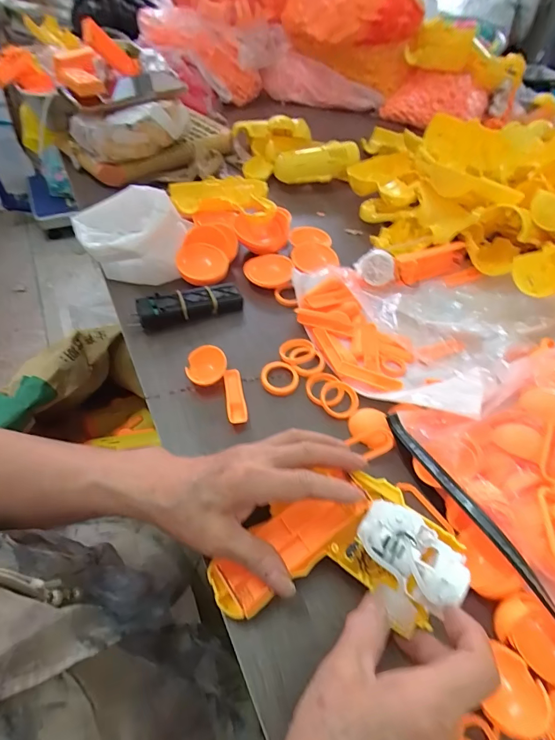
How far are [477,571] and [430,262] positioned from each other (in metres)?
0.344

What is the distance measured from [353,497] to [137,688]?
7.47 inches

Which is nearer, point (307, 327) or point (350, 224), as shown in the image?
point (307, 327)

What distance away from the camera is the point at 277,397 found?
1.215 feet

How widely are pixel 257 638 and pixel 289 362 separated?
224mm

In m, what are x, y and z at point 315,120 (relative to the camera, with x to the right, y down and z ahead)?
(0.086, -0.571, 0.896)

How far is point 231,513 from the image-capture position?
0.245 meters

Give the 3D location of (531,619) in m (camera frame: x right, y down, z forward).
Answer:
(0.164, 0.161, 0.253)

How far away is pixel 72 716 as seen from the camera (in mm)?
200

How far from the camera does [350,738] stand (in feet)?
0.556

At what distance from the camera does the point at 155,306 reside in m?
0.402

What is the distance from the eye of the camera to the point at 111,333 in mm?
587

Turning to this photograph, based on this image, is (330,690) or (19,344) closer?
(330,690)

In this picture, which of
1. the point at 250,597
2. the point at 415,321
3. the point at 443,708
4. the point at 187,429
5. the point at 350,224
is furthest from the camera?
the point at 350,224

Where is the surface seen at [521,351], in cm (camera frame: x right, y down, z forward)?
(24.5, -1.9, 39.3)

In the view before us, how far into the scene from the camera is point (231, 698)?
1.112ft

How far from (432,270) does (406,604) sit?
383mm

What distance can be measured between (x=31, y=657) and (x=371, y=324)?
361mm

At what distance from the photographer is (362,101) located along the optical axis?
2.930 ft

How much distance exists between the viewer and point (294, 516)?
0.272m

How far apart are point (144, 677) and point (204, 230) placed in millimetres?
417

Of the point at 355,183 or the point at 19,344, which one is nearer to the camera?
the point at 355,183

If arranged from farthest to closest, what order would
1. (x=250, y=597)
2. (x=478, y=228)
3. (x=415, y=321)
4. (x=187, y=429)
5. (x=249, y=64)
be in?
(x=249, y=64)
(x=478, y=228)
(x=415, y=321)
(x=187, y=429)
(x=250, y=597)
